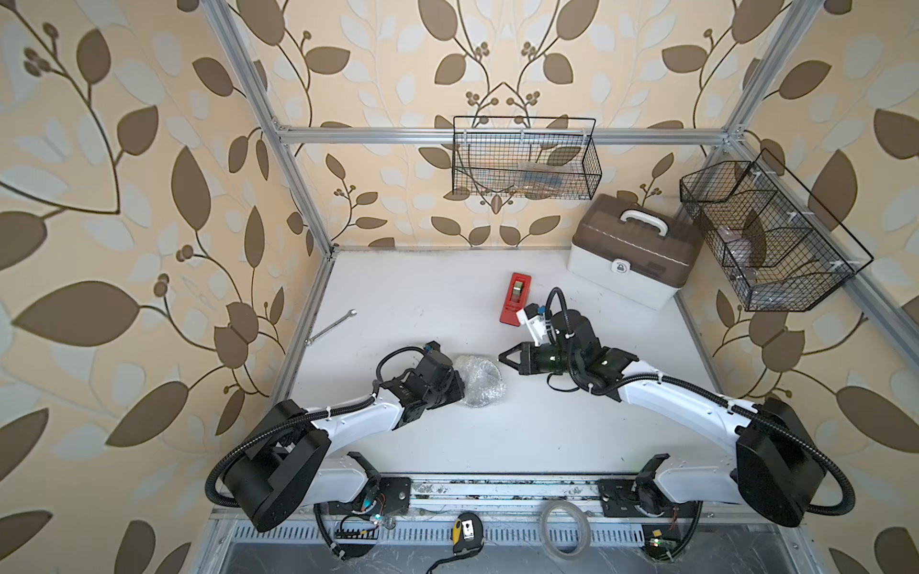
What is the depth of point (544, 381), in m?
0.71
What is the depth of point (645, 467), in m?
0.69
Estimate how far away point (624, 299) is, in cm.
108.5
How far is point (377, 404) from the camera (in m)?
0.58
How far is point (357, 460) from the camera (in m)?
0.66
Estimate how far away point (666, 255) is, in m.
0.91
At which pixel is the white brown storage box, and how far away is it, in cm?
(643, 257), 92.7 cm
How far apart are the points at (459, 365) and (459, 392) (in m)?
0.10
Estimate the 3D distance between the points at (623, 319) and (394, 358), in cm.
67.0
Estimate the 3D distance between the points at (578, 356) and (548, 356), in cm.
7.8
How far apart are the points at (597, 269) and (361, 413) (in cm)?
75.7
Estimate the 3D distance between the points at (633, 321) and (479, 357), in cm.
49.0
